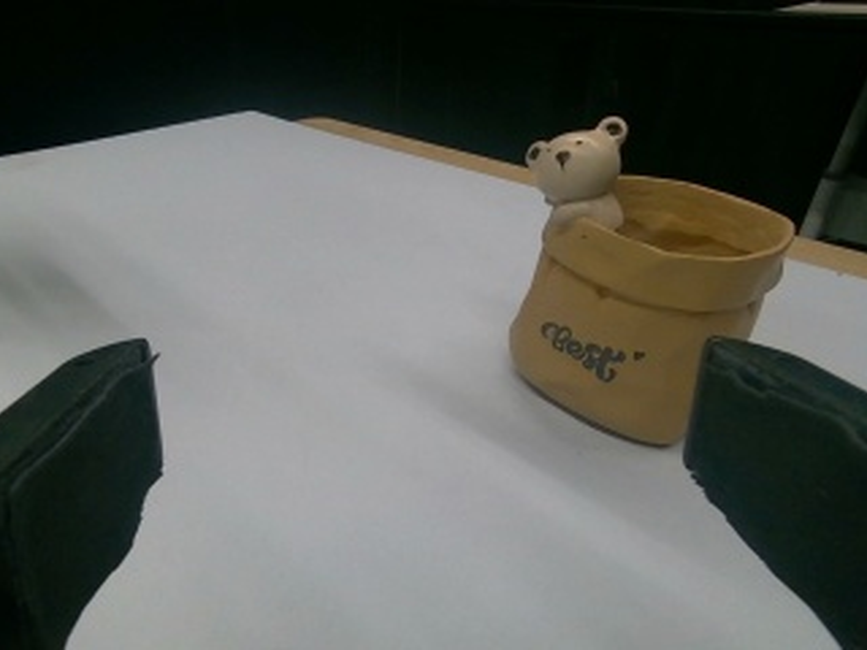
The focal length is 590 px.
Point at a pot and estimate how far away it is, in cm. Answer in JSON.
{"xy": [640, 318], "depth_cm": 19.2}
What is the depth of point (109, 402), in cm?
6.8
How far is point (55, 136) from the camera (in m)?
1.13
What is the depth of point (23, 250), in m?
0.37
